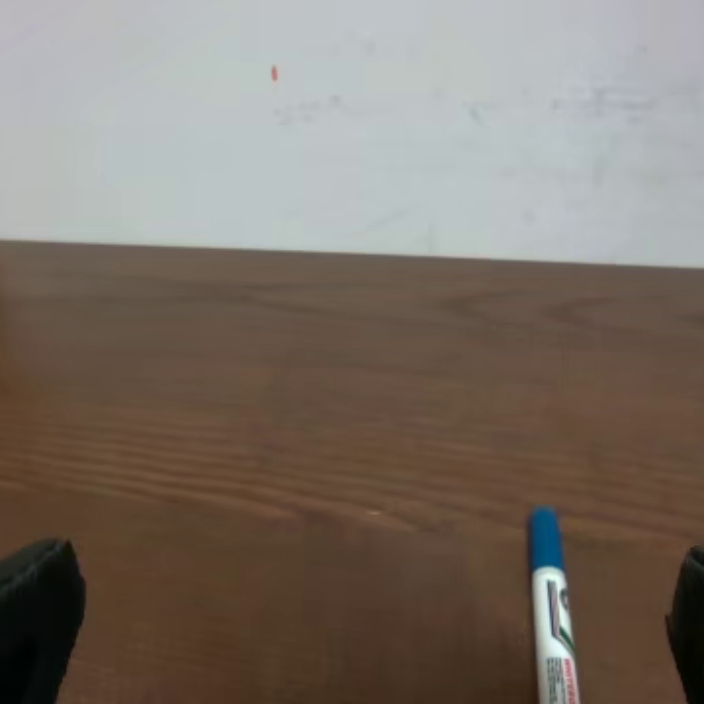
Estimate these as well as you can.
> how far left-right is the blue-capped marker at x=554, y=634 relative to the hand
73 millimetres right
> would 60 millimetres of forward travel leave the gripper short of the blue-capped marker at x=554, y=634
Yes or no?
Yes
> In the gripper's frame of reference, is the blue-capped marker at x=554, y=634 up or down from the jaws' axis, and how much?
138 millimetres down
